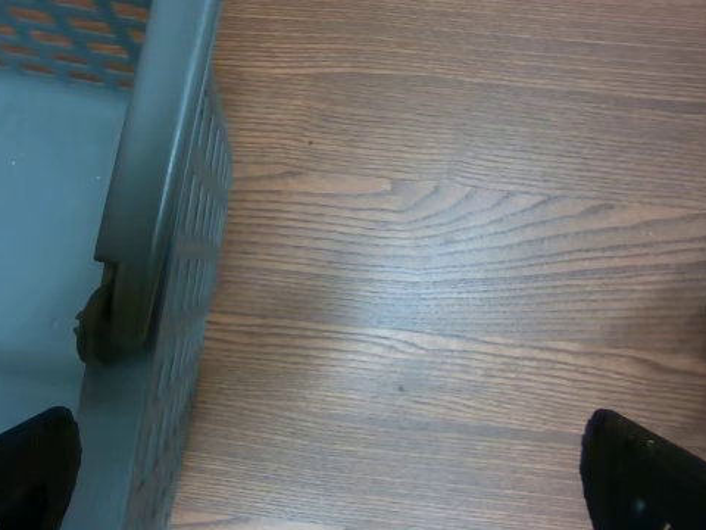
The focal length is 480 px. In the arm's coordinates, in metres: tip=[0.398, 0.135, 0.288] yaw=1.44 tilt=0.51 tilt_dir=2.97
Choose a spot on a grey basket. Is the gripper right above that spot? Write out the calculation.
Grey basket: pixel (38, 130)
Going straight down, the gripper lands at: (316, 325)
Gap right in the picture ~ -0.229 m
Gap up in the picture ~ 0.157 m
Picture right, in the arm's axes = (cos(yaw), sin(yaw)) = (cos(1.44), sin(1.44)) = (0.130, 0.991)
Picture up, in the arm's axes = (-sin(yaw), cos(yaw)) = (-0.991, 0.130)
Move = gap right * picture right + gap up * picture up = -0.229 * (0.130, 0.991) + 0.157 * (-0.991, 0.130) = (-0.185, -0.207) m
New position = tip + move = (0.398, 0.135) + (-0.185, -0.207) = (0.213, -0.072) m
Length of the move = sqrt((-0.185)**2 + (-0.207)**2) = 0.278 m
Lined up (within 0.02 m)? 0.278 >= 0.02, so no
